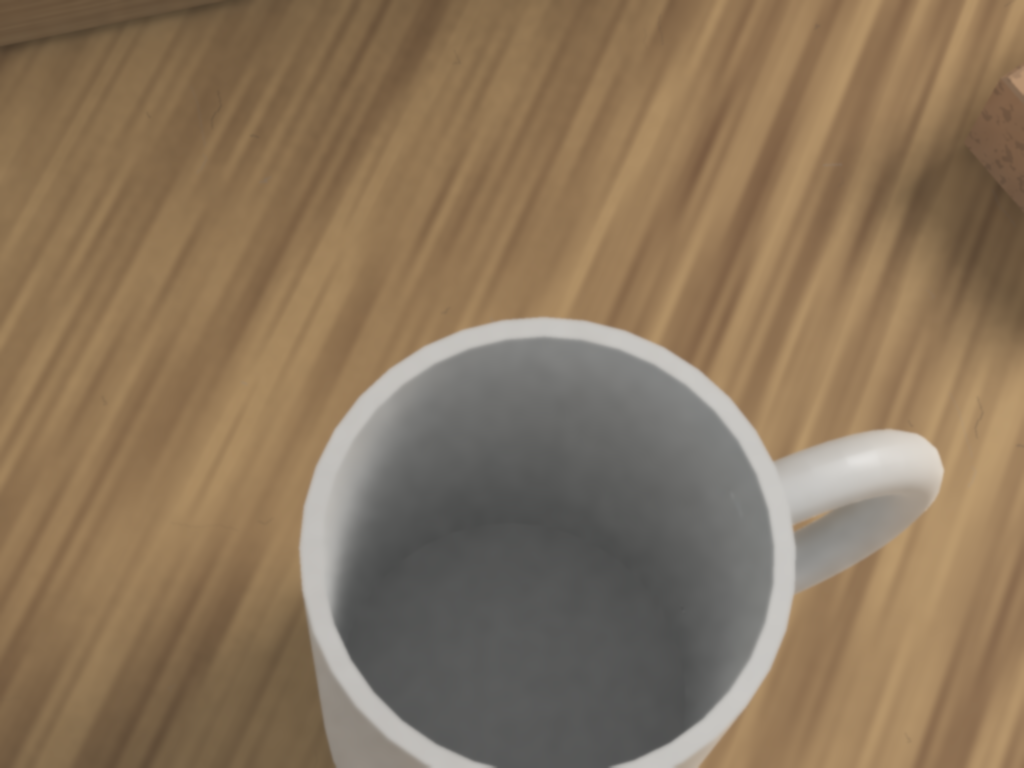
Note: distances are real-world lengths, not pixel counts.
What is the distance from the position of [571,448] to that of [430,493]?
0.092 feet

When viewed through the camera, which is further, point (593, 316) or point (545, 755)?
point (593, 316)

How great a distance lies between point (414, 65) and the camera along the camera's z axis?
1.388 ft

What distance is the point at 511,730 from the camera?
372 millimetres

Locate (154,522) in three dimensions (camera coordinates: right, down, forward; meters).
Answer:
(-0.067, 0.026, 0.386)

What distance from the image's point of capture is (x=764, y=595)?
294 mm

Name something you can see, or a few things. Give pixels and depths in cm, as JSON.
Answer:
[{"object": "mug", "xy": [569, 552], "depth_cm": 38.5}]

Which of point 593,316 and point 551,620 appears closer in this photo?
point 551,620

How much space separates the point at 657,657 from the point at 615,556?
0.066 feet

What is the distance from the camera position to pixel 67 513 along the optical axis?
386 mm

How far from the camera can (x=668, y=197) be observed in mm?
416

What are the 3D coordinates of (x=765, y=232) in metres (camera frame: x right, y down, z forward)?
(0.051, -0.030, 0.414)

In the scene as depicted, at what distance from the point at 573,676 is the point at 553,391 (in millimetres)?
78

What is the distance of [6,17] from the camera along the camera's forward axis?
40.7 centimetres

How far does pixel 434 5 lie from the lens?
42.8cm

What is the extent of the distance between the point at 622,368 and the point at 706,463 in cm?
2.1

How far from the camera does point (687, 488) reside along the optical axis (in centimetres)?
32.7
